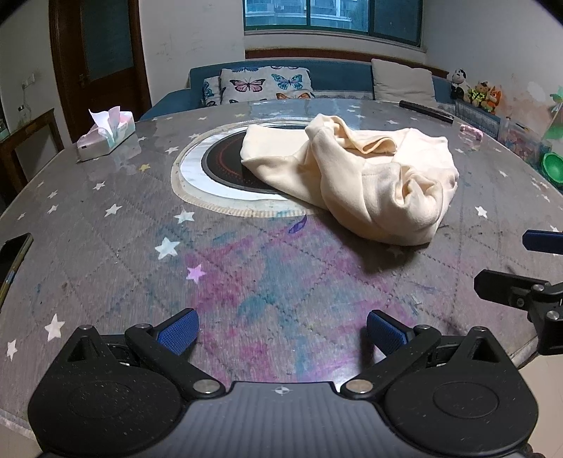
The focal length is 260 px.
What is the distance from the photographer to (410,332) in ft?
0.325

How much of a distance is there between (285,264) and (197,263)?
70mm

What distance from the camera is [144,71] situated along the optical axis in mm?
1494

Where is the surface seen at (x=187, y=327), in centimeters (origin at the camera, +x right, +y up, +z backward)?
(-5.1, -4.3, -12.7)

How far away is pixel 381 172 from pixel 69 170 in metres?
0.552

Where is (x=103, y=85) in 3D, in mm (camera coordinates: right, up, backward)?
(-1615, 1448, -1570)

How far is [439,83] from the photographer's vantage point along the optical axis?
1.738 metres

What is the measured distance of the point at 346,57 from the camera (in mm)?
1845

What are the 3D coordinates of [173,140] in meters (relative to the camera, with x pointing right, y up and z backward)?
(-0.199, 0.192, -0.412)

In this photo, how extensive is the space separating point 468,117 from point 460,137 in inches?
76.67

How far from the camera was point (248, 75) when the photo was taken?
55.85 inches

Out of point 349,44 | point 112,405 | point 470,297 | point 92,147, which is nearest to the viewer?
point 112,405

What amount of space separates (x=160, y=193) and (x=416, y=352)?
296 mm

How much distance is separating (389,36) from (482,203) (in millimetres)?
3120

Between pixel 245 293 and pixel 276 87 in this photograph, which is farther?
pixel 276 87

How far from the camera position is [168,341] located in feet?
0.346

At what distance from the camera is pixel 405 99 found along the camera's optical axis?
1674 millimetres

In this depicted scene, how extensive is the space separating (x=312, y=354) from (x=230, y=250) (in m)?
0.107

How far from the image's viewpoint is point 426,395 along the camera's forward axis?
0.050 meters

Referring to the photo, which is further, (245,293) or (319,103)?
(319,103)

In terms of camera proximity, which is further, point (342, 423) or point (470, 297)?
point (470, 297)

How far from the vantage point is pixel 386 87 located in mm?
1661

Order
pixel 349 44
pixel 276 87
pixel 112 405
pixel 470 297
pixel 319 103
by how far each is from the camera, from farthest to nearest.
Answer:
pixel 349 44 → pixel 276 87 → pixel 319 103 → pixel 470 297 → pixel 112 405
